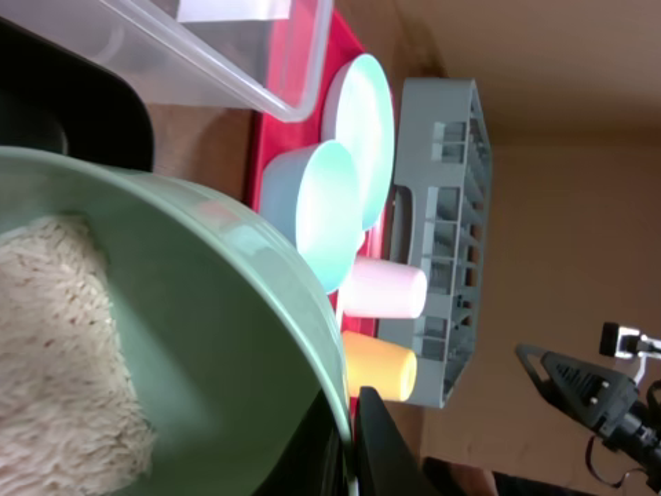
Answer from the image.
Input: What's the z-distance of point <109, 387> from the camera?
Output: 116 mm
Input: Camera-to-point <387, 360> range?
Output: 468 mm
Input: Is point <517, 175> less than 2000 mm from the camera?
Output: Yes
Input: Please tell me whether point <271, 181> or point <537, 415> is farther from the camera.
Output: Point <537, 415>
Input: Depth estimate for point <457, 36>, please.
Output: 649 mm
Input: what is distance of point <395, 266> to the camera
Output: 489 mm
